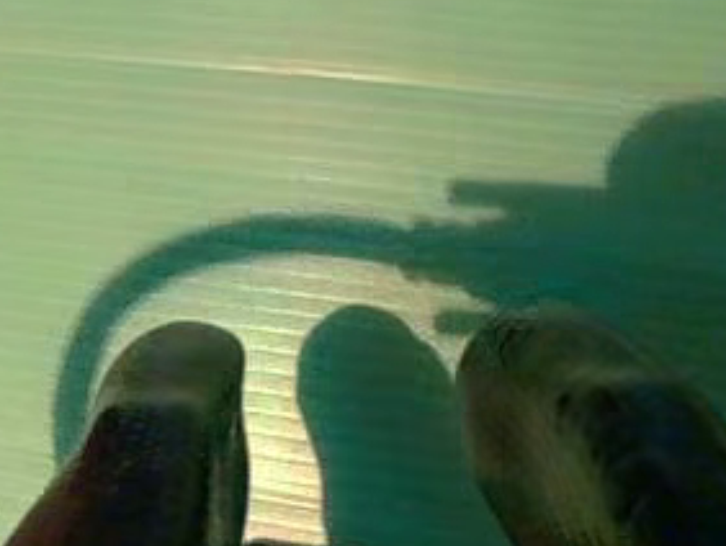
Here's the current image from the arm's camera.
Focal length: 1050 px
d(pixel (x=562, y=361), pixel (x=24, y=70)) (centimetres)	11
pixel (x=562, y=361) or pixel (x=81, y=287) in front	pixel (x=562, y=361)
pixel (x=258, y=325) camera range (centimetres)	15
pixel (x=93, y=369) z-depth (centimetres)	15
